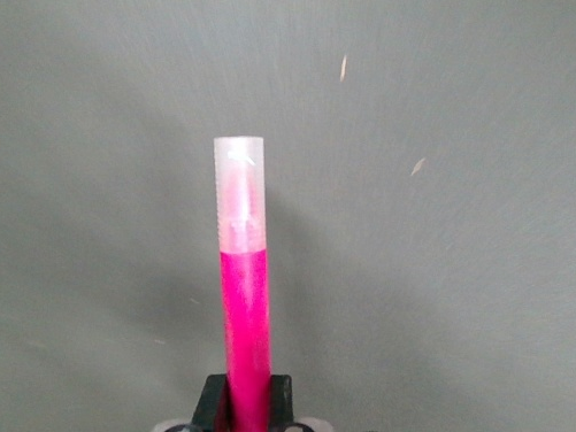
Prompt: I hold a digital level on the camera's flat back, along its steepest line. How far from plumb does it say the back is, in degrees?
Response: Around 83°

